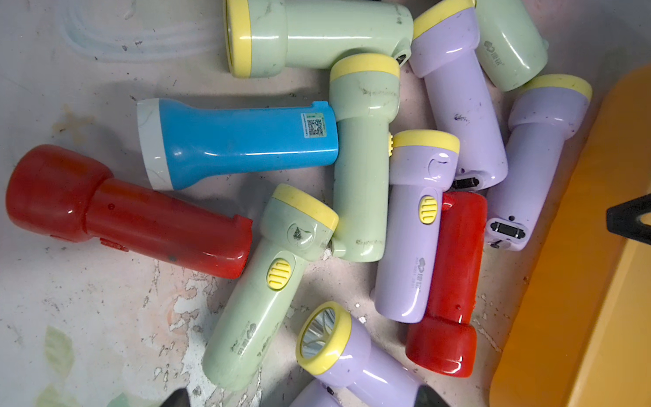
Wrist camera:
Q1. For this image, determine the depth of the blue flashlight at [236, 143]. A rough figure will do. Write numbers in words.
A1. Seventeen centimetres

Q2. distance from the spot at pixel [618, 120] to the spot at pixel [144, 302]? A rough figure will do. Write numbers in words.
A2. Thirty-eight centimetres

Q3. How far is the spot at pixel [376, 289] from where the picture was taken? A rough figure will do. Write numbers in words.
A3. Twenty-one centimetres

Q4. I'd like the distance from the camera to the spot at pixel [473, 273]. A rough figure will do. Write numbers in words.
A4. Twenty-two centimetres

Q5. Tell me how far it is between the spot at pixel [613, 147] and the blue flashlight at [236, 143]. A rough figure will do. Write numbers in words.
A5. Twenty-nine centimetres

Q6. Tell me which of the spot at pixel [63, 395] and the spot at pixel [613, 147] sits nearer to the lens.
A6. The spot at pixel [63, 395]

